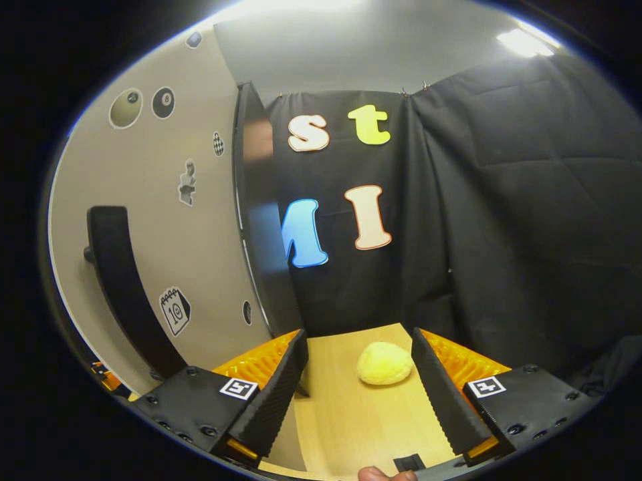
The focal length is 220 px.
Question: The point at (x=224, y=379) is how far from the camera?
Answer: 0.071 metres

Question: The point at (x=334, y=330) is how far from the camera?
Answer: 0.947 metres

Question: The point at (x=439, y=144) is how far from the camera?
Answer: 0.790 metres

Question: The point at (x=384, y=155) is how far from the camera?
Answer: 0.920 metres

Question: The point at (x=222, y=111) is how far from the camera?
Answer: 0.289 metres

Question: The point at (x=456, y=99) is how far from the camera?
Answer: 0.617 metres

